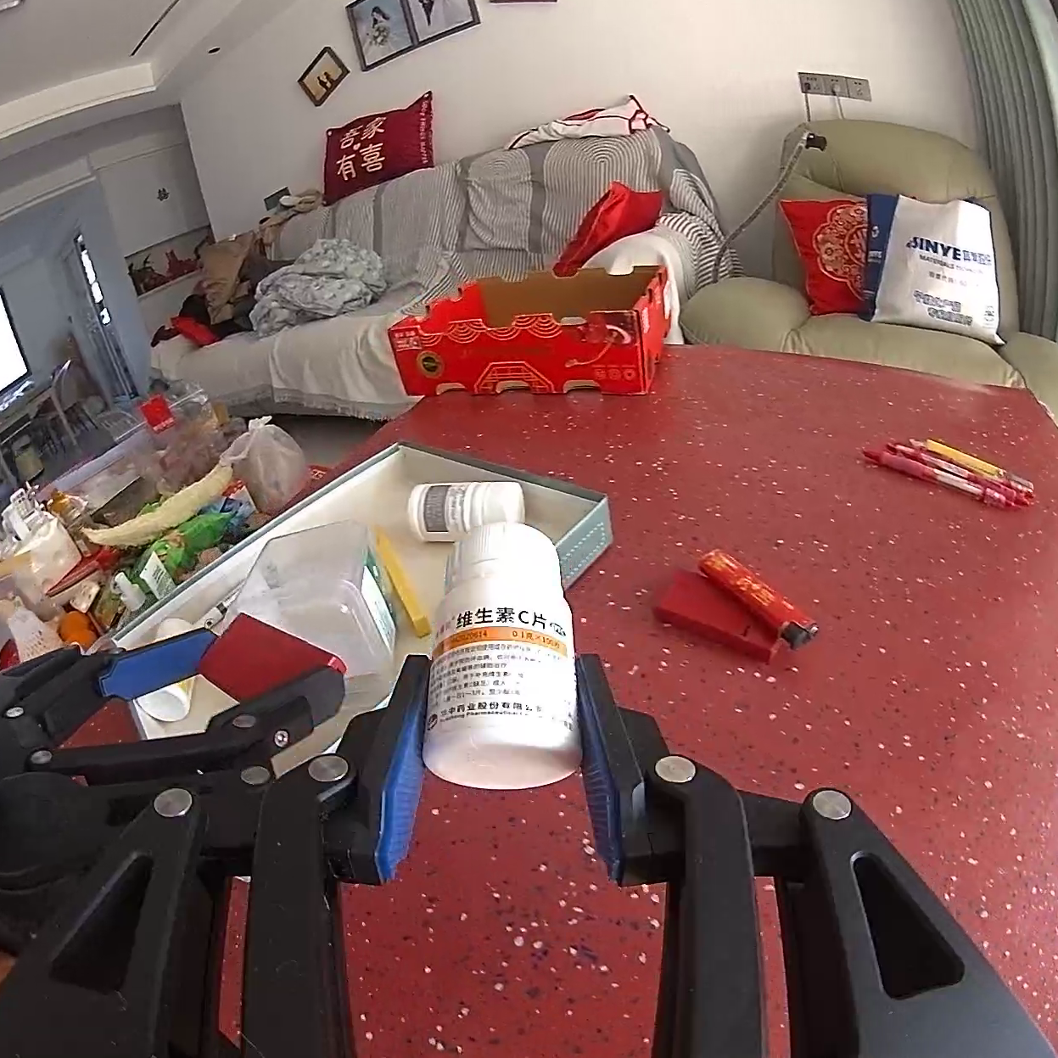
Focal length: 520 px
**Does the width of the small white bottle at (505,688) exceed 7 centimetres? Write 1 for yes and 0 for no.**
0

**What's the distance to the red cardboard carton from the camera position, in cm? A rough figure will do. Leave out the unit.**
50

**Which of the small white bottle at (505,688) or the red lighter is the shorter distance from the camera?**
small white bottle

